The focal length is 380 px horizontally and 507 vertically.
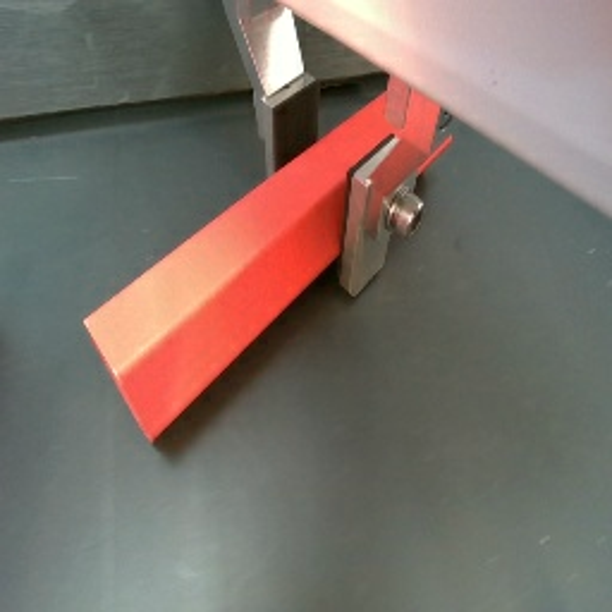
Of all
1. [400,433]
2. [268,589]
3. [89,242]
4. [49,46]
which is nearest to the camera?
[268,589]

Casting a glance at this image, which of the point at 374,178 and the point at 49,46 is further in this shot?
the point at 49,46

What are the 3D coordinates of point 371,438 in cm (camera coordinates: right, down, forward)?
(2.3, 3.0, 11.6)

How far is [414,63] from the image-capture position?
0.234 ft

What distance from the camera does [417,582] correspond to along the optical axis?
3.82 inches

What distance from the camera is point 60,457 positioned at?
0.357 feet

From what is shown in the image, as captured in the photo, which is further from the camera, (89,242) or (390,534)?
(89,242)

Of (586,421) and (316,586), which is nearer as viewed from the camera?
(316,586)

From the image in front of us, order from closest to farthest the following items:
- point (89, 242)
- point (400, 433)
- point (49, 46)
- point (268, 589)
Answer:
point (268, 589), point (400, 433), point (89, 242), point (49, 46)

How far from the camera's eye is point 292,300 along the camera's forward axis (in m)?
0.133

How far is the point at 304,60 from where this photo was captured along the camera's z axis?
0.198 metres

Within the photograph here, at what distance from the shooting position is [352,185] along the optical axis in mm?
121

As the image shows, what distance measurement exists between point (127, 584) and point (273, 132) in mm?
116

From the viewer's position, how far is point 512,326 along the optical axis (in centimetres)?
13.8

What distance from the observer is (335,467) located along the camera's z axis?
0.111 meters

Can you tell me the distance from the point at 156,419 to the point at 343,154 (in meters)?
0.093

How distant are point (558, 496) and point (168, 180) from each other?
0.171 m

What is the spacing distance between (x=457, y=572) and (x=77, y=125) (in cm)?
21.4

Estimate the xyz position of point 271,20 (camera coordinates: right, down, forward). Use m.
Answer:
(-0.010, -0.075, 0.130)

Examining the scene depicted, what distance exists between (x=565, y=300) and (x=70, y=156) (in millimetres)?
221

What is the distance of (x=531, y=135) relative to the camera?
6.1 cm

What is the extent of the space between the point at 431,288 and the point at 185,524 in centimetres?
10.6

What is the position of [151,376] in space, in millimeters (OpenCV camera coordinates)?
(-40, 14, 101)
